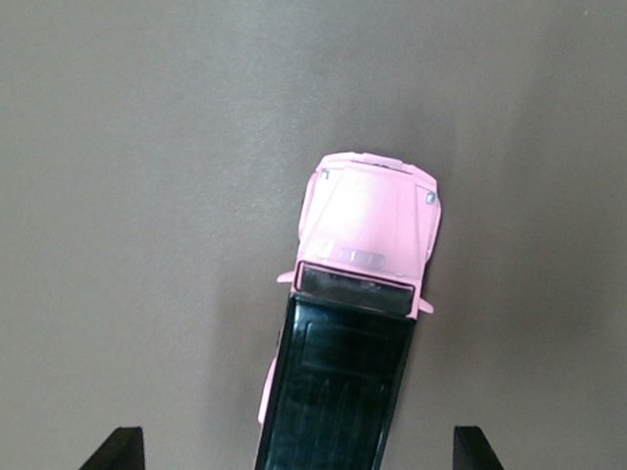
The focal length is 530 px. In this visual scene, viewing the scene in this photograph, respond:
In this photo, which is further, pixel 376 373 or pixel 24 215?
pixel 24 215

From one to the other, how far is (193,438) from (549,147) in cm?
19.4

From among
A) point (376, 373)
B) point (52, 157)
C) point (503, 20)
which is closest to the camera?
point (376, 373)

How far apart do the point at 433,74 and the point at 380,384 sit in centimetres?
12.1

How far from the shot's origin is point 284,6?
0.208 m

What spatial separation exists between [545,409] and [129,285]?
185mm

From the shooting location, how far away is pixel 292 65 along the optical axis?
210 mm

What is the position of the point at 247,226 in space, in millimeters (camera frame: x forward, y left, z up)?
(219, 27, 4)

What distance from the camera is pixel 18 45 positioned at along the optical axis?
0.714 feet

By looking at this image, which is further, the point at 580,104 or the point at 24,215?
the point at 24,215

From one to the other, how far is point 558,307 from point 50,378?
0.725 feet

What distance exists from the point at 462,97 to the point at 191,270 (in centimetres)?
13.2

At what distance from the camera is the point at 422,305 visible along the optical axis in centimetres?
19.5

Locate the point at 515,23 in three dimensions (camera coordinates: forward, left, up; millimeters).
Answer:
(202, -79, 83)

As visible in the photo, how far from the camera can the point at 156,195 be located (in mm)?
220

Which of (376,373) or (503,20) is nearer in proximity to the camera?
(376,373)

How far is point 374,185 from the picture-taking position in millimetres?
187

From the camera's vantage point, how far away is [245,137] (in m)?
0.215

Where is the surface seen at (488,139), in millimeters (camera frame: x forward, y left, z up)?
(208, -70, 38)

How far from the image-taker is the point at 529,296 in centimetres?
21.3

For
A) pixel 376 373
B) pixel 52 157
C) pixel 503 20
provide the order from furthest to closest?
pixel 52 157
pixel 503 20
pixel 376 373

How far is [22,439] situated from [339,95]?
20.7 centimetres

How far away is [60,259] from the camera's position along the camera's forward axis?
8.93 inches
